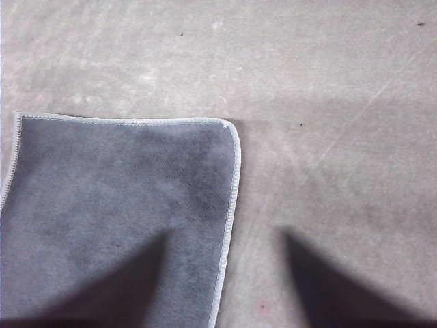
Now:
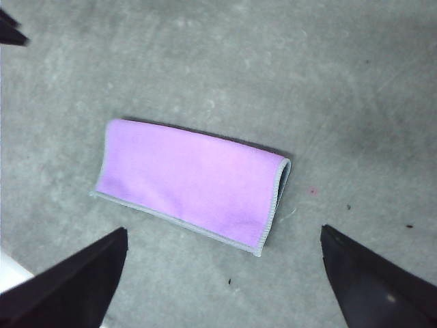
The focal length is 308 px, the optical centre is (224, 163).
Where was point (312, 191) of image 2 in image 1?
[262, 306]
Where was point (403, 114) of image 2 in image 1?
[358, 184]
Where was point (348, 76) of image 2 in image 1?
[282, 144]
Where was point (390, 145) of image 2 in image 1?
[351, 226]
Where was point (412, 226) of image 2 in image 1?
out of view
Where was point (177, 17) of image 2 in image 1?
[73, 94]
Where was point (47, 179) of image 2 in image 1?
out of view
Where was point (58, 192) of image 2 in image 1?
out of view
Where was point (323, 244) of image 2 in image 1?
on the gripper
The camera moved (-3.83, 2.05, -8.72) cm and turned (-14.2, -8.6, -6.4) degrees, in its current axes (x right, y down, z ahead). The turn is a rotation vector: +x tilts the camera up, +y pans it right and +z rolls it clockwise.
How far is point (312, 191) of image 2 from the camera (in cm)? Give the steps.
Same point in image 1: (262, 306)
Lens distortion: small
Without the rotation = (262, 306) rotated by (14.2, 8.6, 6.4) degrees = (294, 229)
Disparity in y = 229 - 191 = 38 px
Pixels from centre = 229 - 163 = 66 px
Depth = (focal length * move down - pixels from centre * move ahead) / disparity = (308 * 2.05 - 66 * (-8.72)) / 38 = (631.4 - (-575.52)) / 38 = 1206.92 / 38 = 31.8 cm
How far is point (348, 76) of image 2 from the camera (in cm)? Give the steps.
Same point in image 1: (282, 144)
Lens distortion: small
Without the rotation = (282, 144) rotated by (14.2, 8.6, 6.4) degrees = (342, 72)
Disparity in x = 342 - 348 = -6 px, too small to triangulate
Depth by eye ≈ 32.4 cm
